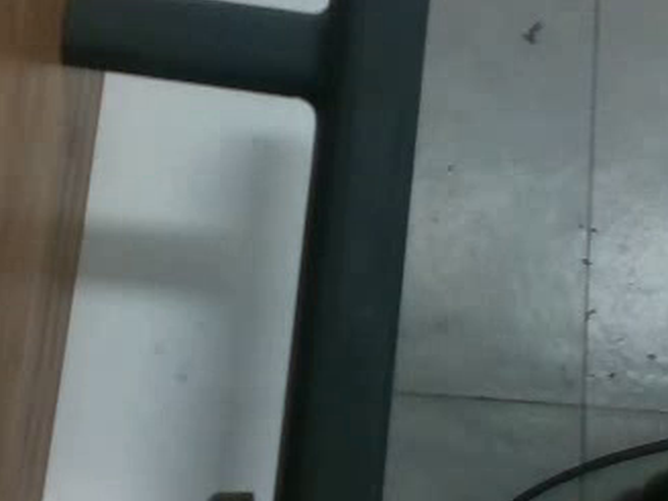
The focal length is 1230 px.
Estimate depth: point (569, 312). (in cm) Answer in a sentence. From the lens, point (569, 312) is about 27.7 cm away.
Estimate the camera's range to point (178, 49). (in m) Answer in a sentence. Measured from the camera, point (178, 49) is 0.167 m away.
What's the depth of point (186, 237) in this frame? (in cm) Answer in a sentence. The z-distance from the camera to point (186, 237) is 26.1 cm.
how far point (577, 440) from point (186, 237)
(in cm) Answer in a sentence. The vector from point (577, 440) to point (186, 237) has a length of 9.7 cm.
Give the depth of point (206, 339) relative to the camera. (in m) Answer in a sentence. The camera sees point (206, 339) at a depth of 0.257 m.
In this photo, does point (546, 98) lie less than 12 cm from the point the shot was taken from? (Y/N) N
